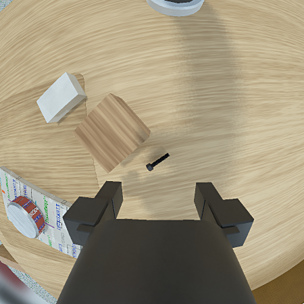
Operator: For the log: distance between point (x=151, y=97) and the book seen at (x=47, y=207) in inches? No need to be exact. Return JSON.
Robot: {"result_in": 10}
Operator: At what distance from the camera does point (x=226, y=197) appear in inches? No need to be exact. Return JSON.
Robot: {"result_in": 9}
Operator: Work out how far the book seen at (x=47, y=207) is from the camera's viewpoint. Use inches. No need to be exact. Return JSON.
Robot: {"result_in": 9}
Operator: point (x=63, y=200) vs the block seen at (x=112, y=131), which is further away
Return JSON.
Robot: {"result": "point (x=63, y=200)"}
Operator: Camera-to-point (x=112, y=116) range in inches? No need to be exact. Return JSON.
Robot: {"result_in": 6}
